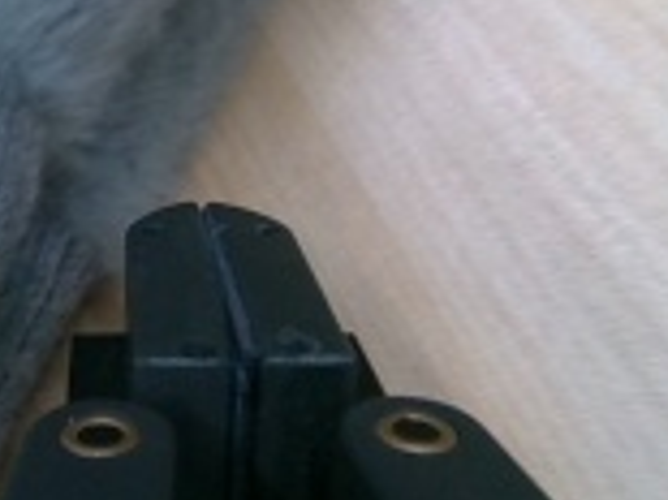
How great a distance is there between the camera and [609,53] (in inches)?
5.59

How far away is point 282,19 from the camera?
0.14m

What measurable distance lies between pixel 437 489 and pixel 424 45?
0.09 metres

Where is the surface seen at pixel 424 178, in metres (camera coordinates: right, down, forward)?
(0.012, -0.010, 0.135)

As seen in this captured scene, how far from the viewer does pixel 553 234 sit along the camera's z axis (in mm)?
133

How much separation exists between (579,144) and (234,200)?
0.05m

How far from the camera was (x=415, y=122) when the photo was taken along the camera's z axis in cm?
13.7

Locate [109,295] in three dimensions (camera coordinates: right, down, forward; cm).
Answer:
(-2.9, 0.6, 11.9)

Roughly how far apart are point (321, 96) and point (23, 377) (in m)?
0.06

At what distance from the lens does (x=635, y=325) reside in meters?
0.13

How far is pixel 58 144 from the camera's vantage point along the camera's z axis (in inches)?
4.78

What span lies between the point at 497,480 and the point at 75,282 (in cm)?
6.0

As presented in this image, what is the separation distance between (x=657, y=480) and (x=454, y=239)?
3.7cm

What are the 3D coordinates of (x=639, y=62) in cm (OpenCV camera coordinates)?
(4.1, -2.6, 14.1)

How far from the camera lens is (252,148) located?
13.5 centimetres

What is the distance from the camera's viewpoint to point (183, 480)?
77 millimetres

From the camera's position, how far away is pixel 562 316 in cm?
13.0

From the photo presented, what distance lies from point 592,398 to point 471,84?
0.05 meters
